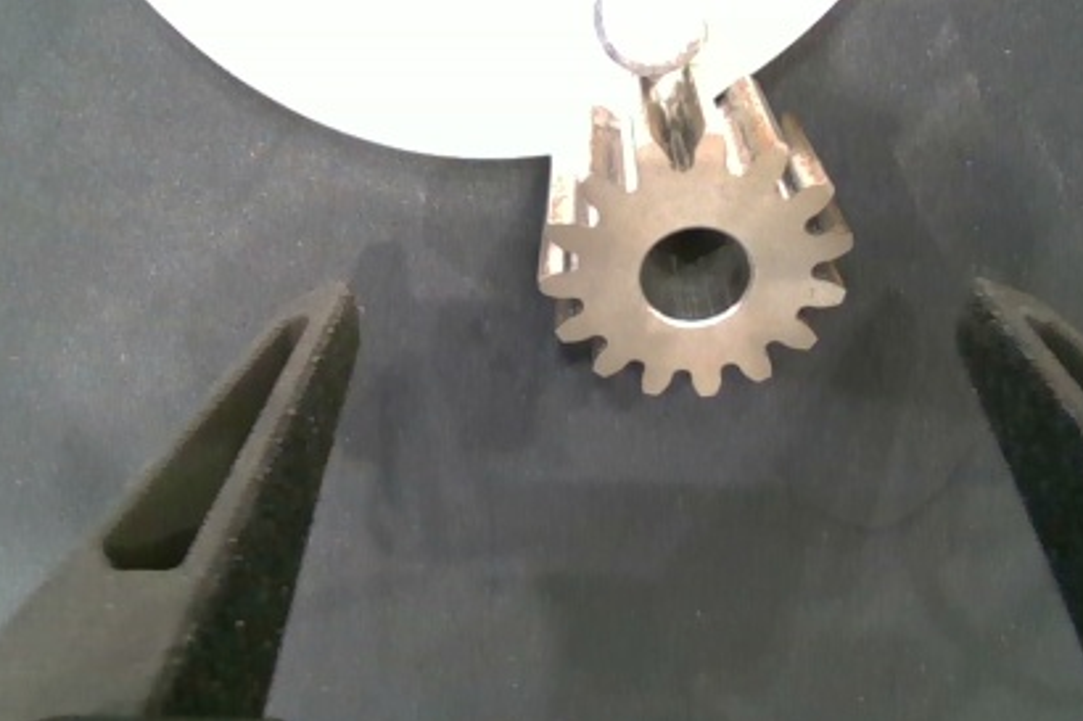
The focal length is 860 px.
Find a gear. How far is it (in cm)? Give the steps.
Location: (688, 257)
Edge pixels: (602, 112), (768, 376)
Size in pixels = sqrt((768 - 602)^2 + (376 - 112)^2) = 312 px
Physical size: about 4.8 cm
Distance from the camera = focal length * physical size / size in pixels = 860 * 4.8 / 312 = 13.2 cm
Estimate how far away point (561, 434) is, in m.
0.162
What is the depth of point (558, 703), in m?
0.188
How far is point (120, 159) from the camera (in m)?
0.150
